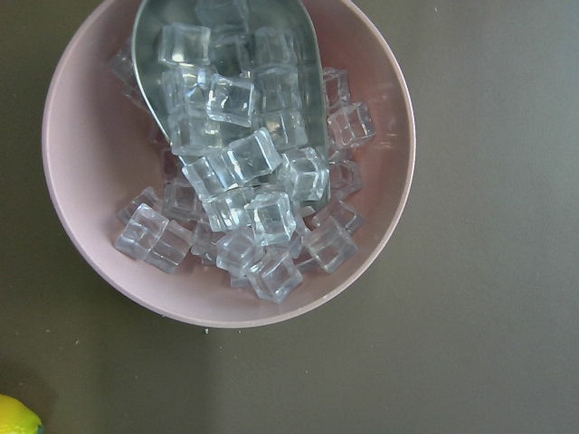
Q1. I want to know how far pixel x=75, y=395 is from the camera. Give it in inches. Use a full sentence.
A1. The camera sees pixel x=75, y=395 at a depth of 12.7 in.

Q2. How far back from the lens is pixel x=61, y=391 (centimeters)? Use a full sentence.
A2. Pixel x=61, y=391 sits 32.2 cm from the camera.

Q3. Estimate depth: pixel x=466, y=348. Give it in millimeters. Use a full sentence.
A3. The estimated depth of pixel x=466, y=348 from the camera is 335 mm.

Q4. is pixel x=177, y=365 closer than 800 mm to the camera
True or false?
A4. True.

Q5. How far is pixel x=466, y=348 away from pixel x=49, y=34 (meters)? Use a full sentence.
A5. From pixel x=466, y=348 to pixel x=49, y=34 it is 0.405 m.

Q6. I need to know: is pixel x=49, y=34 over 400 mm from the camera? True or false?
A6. False.

